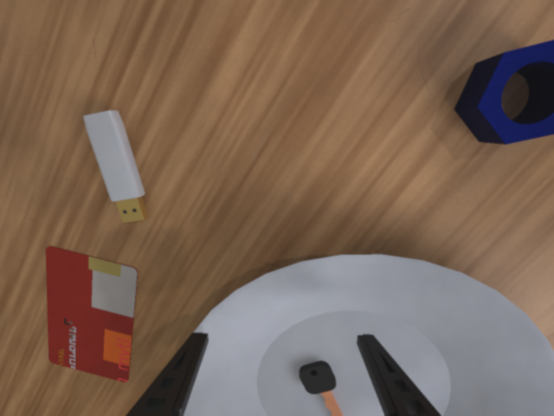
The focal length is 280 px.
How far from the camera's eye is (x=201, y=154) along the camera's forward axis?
0.133 meters

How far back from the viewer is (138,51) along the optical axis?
12.2 centimetres

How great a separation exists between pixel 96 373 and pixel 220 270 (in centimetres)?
11.7

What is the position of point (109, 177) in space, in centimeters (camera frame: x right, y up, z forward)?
(-8.1, 1.5, 13.3)

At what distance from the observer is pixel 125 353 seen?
0.172m

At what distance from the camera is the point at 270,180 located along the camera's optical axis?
133 mm

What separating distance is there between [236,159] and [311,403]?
0.149m

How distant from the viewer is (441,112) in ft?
0.387

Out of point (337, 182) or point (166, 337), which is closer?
point (337, 182)

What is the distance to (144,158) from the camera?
136 millimetres

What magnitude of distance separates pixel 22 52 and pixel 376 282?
0.195 meters

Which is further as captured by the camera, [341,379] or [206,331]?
[341,379]

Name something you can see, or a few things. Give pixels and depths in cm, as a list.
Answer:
- plate [386, 301]: 13.6 cm
- plug [117, 164]: 13.1 cm
- card [90, 313]: 16.5 cm
- nut [488, 90]: 9.9 cm
- key [320, 383]: 15.6 cm

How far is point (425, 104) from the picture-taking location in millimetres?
118

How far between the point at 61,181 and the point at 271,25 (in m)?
0.130

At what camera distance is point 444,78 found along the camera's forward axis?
0.114 meters

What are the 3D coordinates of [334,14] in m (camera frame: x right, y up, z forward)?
(0.023, 0.078, 0.112)
